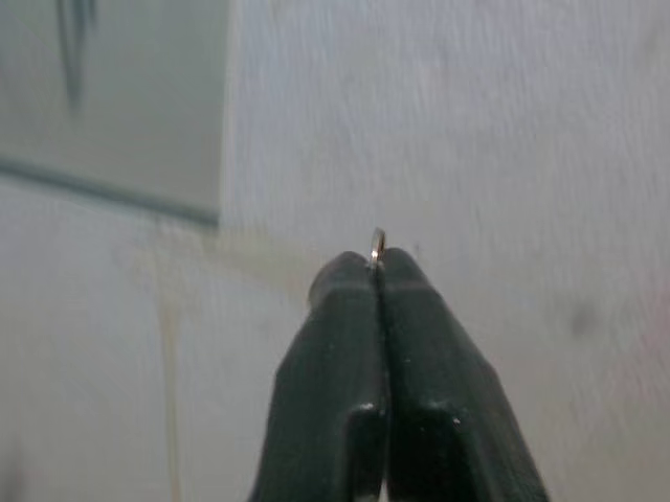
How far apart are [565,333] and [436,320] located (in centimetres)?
16.9

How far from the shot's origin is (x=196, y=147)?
0.214 metres

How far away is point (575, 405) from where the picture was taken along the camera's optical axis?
21.8 cm

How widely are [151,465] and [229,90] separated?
29.5 centimetres

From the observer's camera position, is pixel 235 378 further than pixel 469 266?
Yes

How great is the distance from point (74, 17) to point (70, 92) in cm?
3.6

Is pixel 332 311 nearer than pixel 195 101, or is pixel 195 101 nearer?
pixel 332 311

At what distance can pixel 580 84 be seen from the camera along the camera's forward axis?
6.52 inches

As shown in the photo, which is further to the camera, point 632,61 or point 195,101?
point 195,101

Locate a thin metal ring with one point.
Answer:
(377, 244)

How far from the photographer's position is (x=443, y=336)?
6.6 centimetres

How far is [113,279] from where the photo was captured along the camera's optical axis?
26.6 centimetres

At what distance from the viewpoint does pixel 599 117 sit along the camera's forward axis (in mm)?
168

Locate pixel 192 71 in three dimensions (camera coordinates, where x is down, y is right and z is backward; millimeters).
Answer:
(-81, -66, -198)

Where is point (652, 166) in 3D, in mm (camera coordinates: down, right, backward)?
(-32, 128, -170)

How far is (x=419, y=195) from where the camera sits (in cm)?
19.7

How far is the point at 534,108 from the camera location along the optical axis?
173 millimetres

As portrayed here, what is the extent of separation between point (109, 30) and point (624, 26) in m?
0.217
